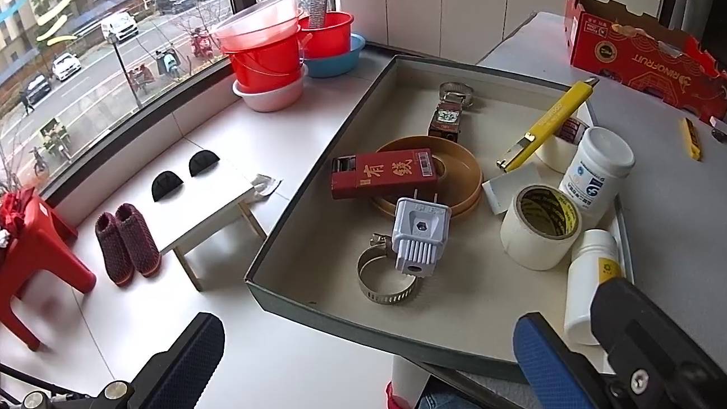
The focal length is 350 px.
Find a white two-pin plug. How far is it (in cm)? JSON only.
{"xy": [421, 223], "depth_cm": 18.9}
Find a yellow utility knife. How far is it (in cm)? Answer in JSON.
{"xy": [543, 129], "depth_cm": 23.8}
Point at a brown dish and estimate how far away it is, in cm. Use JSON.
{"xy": [459, 170], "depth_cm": 24.5}
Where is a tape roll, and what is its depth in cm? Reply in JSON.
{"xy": [539, 212], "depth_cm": 21.5}
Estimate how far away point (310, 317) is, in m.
0.164
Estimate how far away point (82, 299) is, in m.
0.807
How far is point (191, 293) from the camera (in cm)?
82.2
